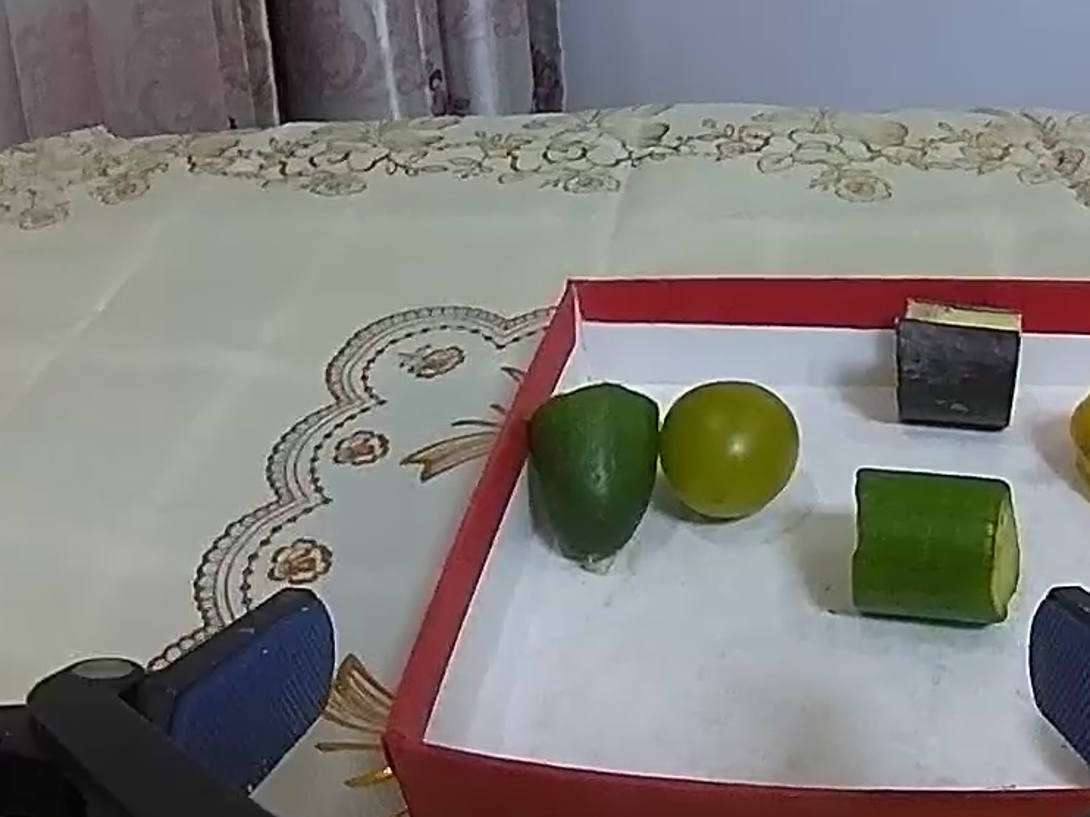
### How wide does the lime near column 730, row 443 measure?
about 3.4 cm

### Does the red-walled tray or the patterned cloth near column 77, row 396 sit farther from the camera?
the patterned cloth

